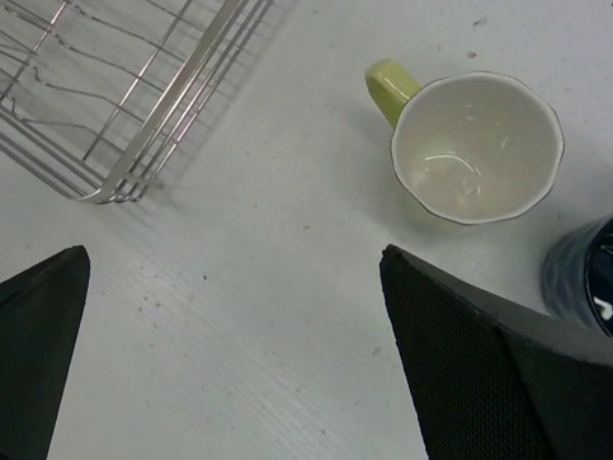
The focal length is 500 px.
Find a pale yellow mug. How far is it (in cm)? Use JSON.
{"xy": [477, 140], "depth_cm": 30.7}
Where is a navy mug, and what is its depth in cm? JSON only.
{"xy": [588, 267], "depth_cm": 25.7}
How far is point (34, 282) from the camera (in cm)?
11.1
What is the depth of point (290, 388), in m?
0.363
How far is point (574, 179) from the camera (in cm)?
34.3
